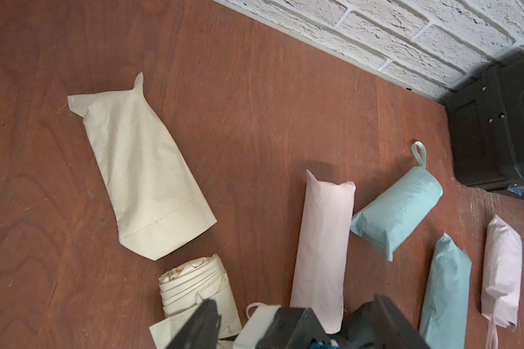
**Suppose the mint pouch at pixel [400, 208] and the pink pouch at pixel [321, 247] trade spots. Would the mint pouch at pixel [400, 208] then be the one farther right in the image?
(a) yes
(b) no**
b

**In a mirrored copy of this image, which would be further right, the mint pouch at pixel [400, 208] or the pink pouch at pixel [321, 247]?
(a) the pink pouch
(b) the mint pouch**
a

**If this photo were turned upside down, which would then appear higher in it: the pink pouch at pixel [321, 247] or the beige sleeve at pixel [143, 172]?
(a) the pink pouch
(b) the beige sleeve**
a

